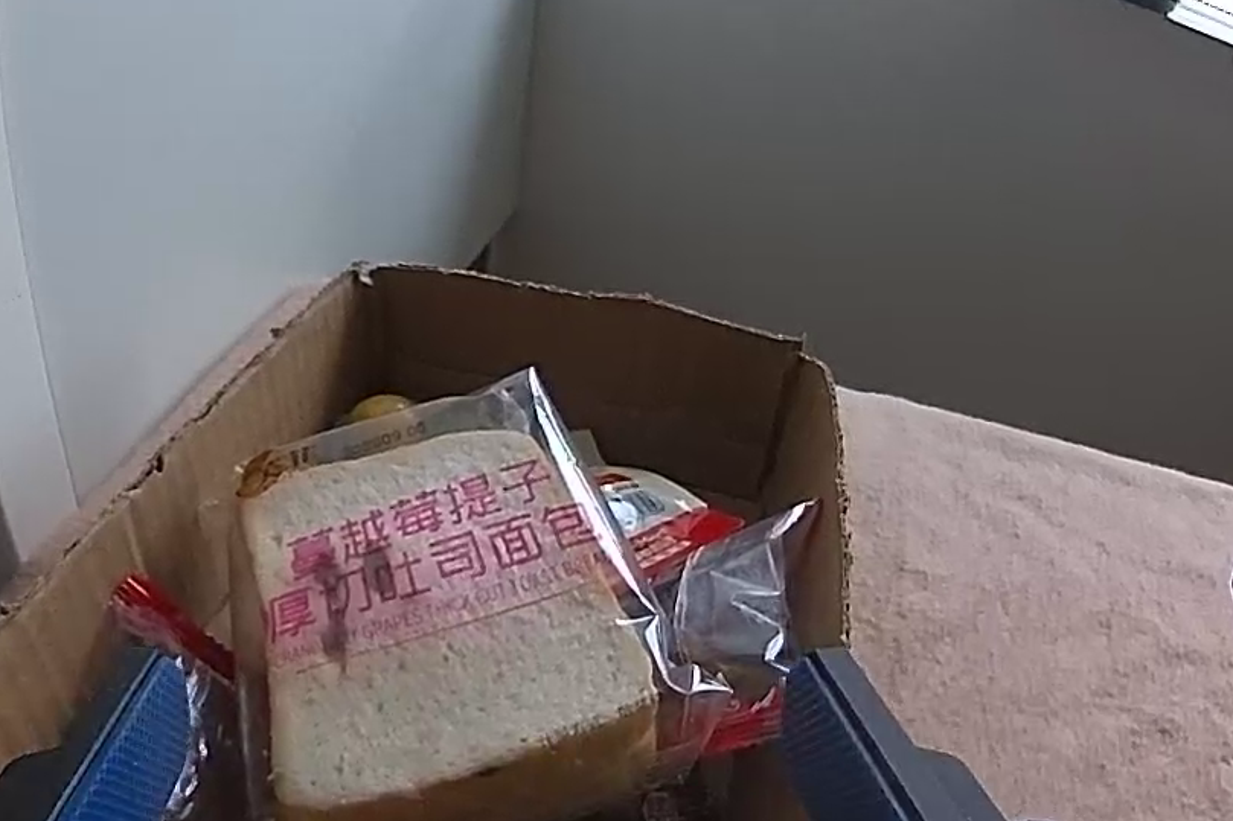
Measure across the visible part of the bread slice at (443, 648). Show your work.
True size ≈ 7.6 cm
Edges: (268, 690), (621, 607)
Size in the image = sqrt((621 - 268)^2 + (690 - 607)^2) = 363 px
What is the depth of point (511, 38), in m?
0.718
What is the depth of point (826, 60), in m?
0.715
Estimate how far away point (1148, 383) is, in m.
0.752
